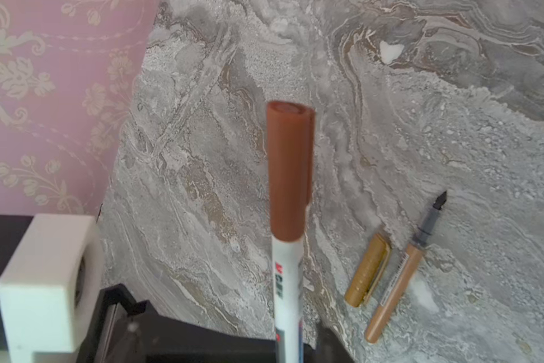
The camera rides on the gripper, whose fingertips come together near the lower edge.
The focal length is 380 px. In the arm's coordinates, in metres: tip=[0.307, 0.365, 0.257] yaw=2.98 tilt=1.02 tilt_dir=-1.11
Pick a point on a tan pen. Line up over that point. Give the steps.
Tan pen: pixel (418, 245)
Going straight down, the gripper lands at: (458, 288)
Error right in the picture ≈ -0.019 m
Error up in the picture ≈ 0.027 m
Picture right, in the arm's axes = (cos(yaw), sin(yaw)) = (cos(2.98), sin(2.98)) = (-0.987, 0.161)
Picture up, in the arm's axes = (-sin(yaw), cos(yaw)) = (-0.161, -0.987)
Move = error right × picture right + error up × picture up = -0.019 × (-0.987, 0.161) + 0.027 × (-0.161, -0.987) = (0.014, -0.030) m
Target = tip + move = (0.307, 0.365) + (0.014, -0.030) = (0.321, 0.335) m
Length of the move = √(0.014² + (-0.030)²) = 0.033 m
Lined up before the move (within 0.02 m)? 0.033 ≥ 0.02, so no
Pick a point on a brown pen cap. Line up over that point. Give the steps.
Brown pen cap: pixel (291, 119)
Going straight down, the gripper lands at: (458, 288)
Error right in the picture ≈ 0.024 m, after correcting for the viewing angle (in raw pixels, the point is left of the landing spot)
Error up in the picture ≈ 0.052 m
Picture right, in the arm's axes = (cos(yaw), sin(yaw)) = (cos(2.98), sin(2.98)) = (-0.987, 0.161)
Picture up, in the arm's axes = (-sin(yaw), cos(yaw)) = (-0.161, -0.987)
Move = error right × picture right + error up × picture up = 0.024 × (-0.987, 0.161) + 0.052 × (-0.161, -0.987) = (-0.032, -0.047) m
Target = tip + move = (0.307, 0.365) + (-0.032, -0.047) = (0.275, 0.318) m
Length of the move = √((-0.032)² + (-0.047)²) = 0.057 m
Lined up before the move (within 0.02 m)? 0.057 ≥ 0.02, so no
